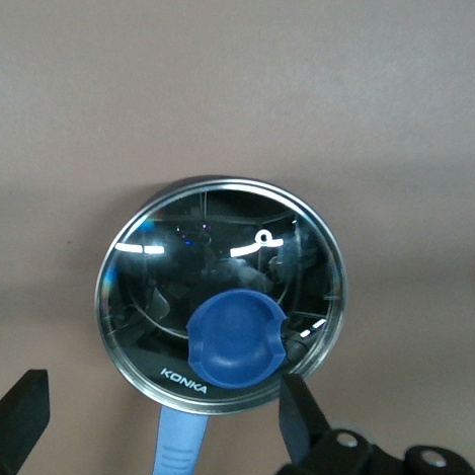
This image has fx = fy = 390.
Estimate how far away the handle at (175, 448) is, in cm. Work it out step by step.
Real span ≈ 3.4 cm
Endpoints: (156, 445), (200, 453)
Span in the image = sqrt((200 - 156)^2 + (453 - 445)^2) = 45 px
Depth = focal length * real span / span in the image = 390 * 3.4 / 45 = 29.5 cm
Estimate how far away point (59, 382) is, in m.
0.365
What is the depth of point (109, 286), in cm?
25.8
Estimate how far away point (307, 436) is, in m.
0.115
